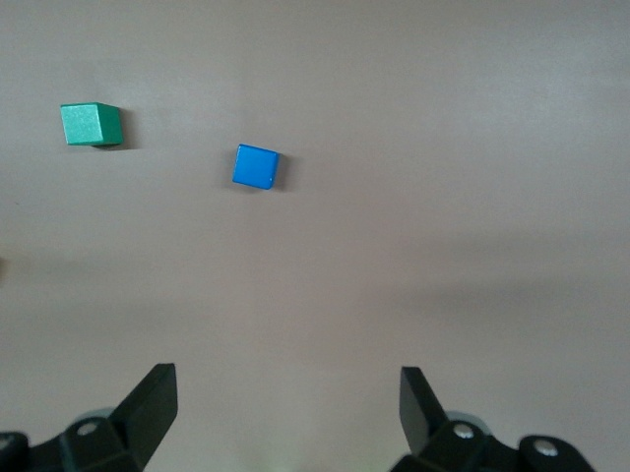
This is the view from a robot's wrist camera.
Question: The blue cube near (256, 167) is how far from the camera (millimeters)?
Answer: 491 mm

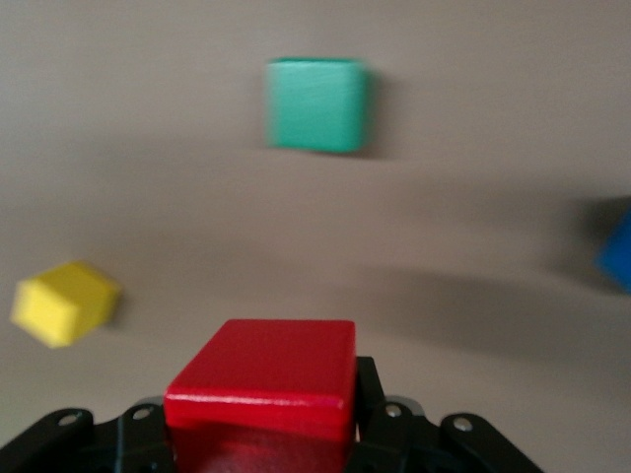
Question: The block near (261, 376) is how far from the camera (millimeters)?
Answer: 112 mm

